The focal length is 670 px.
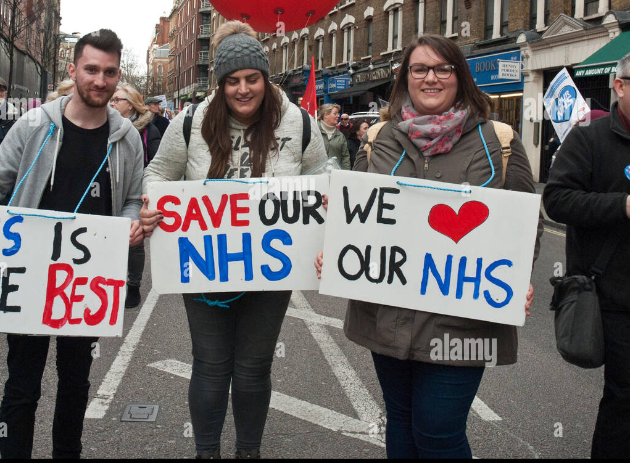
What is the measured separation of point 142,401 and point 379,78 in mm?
28369

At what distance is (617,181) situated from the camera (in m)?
3.04

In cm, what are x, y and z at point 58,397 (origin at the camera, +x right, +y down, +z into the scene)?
(-113, 73, 292)

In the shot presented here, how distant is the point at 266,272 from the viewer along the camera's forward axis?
2938mm

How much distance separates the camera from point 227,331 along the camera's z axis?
2.96 m

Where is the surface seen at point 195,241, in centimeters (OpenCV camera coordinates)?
(-53, 4, 299)

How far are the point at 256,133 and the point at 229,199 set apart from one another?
32 centimetres

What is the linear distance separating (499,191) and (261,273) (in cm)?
106

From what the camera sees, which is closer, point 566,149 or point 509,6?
point 566,149

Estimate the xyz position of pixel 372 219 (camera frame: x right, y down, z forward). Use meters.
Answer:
(0.22, -0.05, 2.64)

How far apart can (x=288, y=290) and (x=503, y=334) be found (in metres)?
0.93

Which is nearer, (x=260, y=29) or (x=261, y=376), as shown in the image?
(x=261, y=376)

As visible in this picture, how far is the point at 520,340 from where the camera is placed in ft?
19.4

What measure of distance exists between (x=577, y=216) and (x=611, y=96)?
17.4 metres

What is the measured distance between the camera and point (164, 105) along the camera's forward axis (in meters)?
13.6

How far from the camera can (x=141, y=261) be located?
6647mm

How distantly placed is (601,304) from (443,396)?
101cm

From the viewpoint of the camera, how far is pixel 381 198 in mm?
2616

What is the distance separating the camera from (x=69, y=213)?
276cm

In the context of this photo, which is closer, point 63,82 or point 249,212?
point 249,212

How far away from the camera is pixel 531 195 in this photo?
8.16 ft
